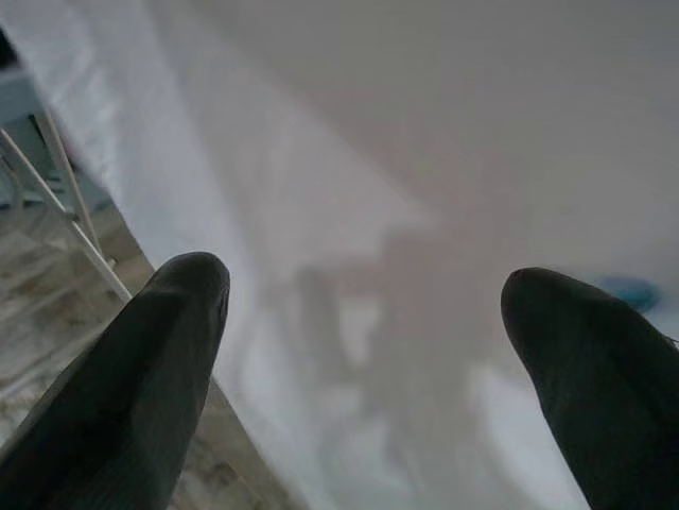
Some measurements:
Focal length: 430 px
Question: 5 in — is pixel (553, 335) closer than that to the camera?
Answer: Yes

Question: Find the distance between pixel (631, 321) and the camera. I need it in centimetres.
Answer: 6.9 cm

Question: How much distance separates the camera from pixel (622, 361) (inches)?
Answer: 2.6 in

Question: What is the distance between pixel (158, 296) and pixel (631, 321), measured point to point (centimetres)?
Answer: 7.8 cm

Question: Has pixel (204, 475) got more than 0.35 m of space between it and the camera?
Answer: Yes

